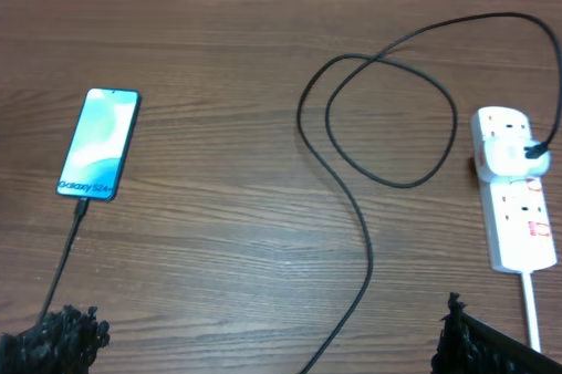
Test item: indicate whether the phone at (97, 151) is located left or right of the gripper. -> Left
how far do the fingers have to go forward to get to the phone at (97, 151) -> Approx. 37.5 cm
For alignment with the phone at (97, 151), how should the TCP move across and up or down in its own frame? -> Left by 22.7 cm; down by 6.7 cm
